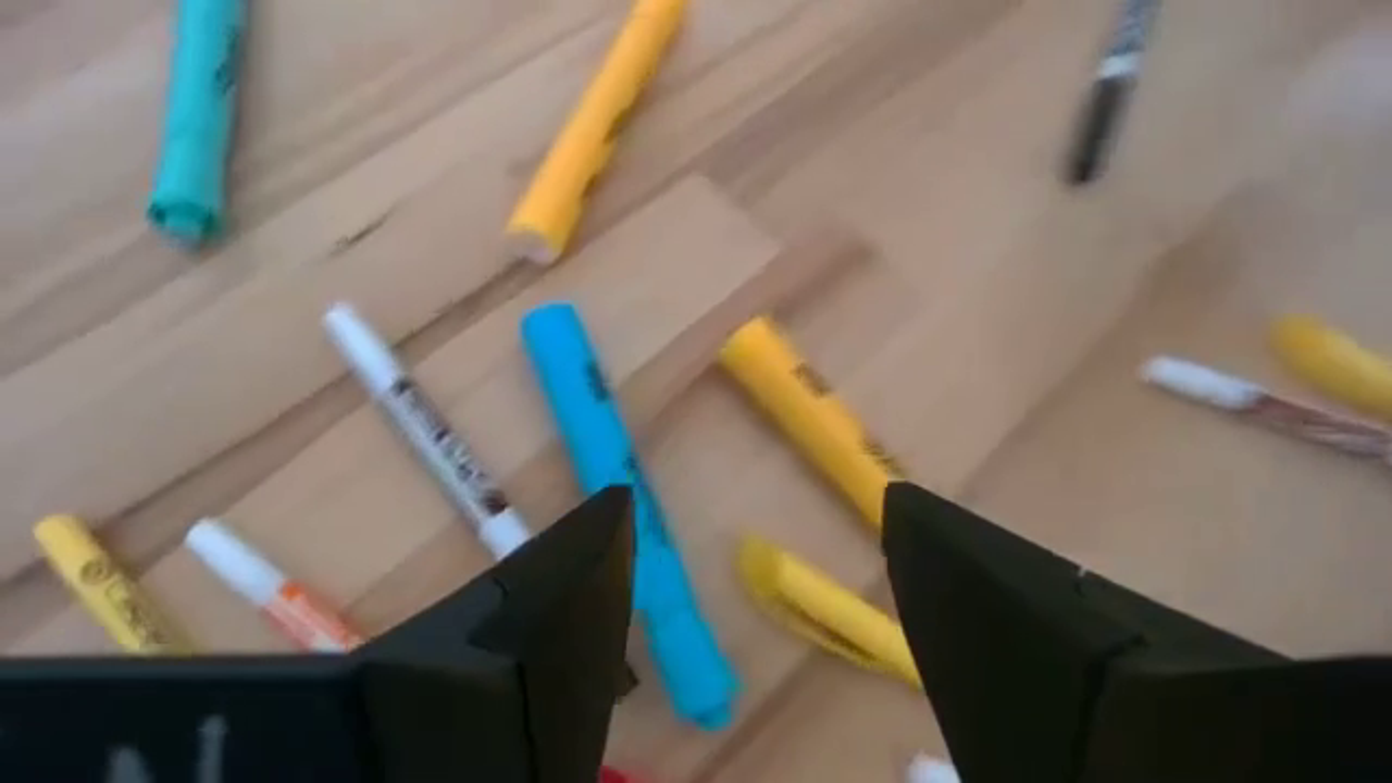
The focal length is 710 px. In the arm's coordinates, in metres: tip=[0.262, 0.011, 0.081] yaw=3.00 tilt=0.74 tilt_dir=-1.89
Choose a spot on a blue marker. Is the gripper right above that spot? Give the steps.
Blue marker: pixel (668, 597)
Where the gripper would land: (693, 586)
Gap right in the picture ≈ -0.007 m
Gap up in the picture ≈ -0.003 m
Picture right, in the arm's axes = (cos(yaw), sin(yaw)) = (cos(3.00), sin(3.00)) = (-0.990, 0.141)
Picture up, in the arm's axes = (-sin(yaw), cos(yaw)) = (-0.141, -0.990)
Move = gap right · picture right + gap up · picture up = -0.007 · (-0.990, 0.141) + (-0.003) · (-0.141, -0.990) = (0.007, 0.002) m
Target = tip + move = (0.262, 0.011) + (0.007, 0.002) = (0.269, 0.013) m
Distance to move = √(0.007² + 0.002²) = 0.007 m
Lined up (within 0.02 m)? 0.007 < 0.02, so yes
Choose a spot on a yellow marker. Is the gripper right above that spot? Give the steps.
Yellow marker: pixel (831, 610)
Where the gripper would land: (693, 586)
Gap right in the picture ≈ 0.037 m
Gap up in the picture ≈ -0.006 m
Picture right, in the arm's axes = (cos(yaw), sin(yaw)) = (cos(3.00), sin(3.00)) = (-0.990, 0.141)
Picture up, in the arm's axes = (-sin(yaw), cos(yaw)) = (-0.141, -0.990)
Move = gap right · picture right + gap up · picture up = 0.037 · (-0.990, 0.141) + (-0.006) · (-0.141, -0.990) = (-0.036, 0.011) m
Target = tip + move = (0.262, 0.011) + (-0.036, 0.011) = (0.226, 0.022) m
Distance to move = √((-0.036)² + 0.011²) = 0.038 m
Lined up (within 0.02 m)? 0.038 ≥ 0.02, so no
